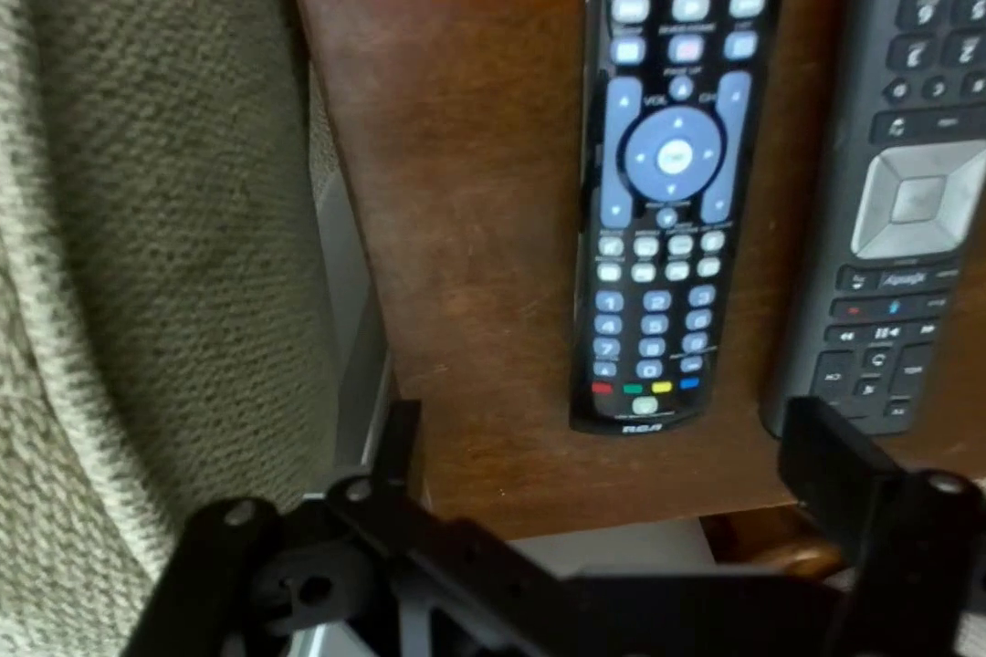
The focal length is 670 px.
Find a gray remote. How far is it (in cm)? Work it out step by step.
Position in the image: (919, 200)
Endpoints: (817, 196), (970, 229)
Apparent size = sqrt((970 - 817)^2 + (229 - 196)^2) = 157 px
Actual size: about 4.5 cm
Distance = focal length * actual size / apparent size = 670 * 4.5 / 157 = 19.2 cm
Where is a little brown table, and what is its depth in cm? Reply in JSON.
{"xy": [476, 228], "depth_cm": 21.7}
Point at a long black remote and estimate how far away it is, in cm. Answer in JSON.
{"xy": [658, 236], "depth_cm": 19.0}
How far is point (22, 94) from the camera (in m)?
0.10
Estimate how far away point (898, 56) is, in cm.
16.7
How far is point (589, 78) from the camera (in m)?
0.17
